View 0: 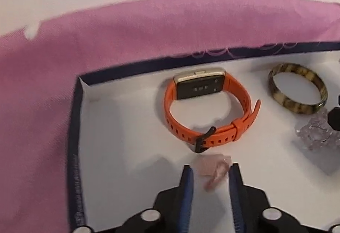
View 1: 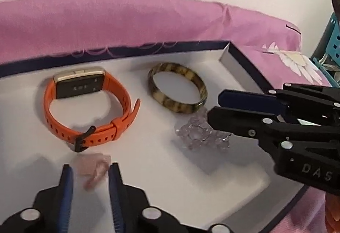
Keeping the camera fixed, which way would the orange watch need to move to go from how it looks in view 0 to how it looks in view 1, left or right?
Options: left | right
left
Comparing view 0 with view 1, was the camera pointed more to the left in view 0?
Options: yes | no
yes
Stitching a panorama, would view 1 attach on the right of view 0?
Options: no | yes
yes
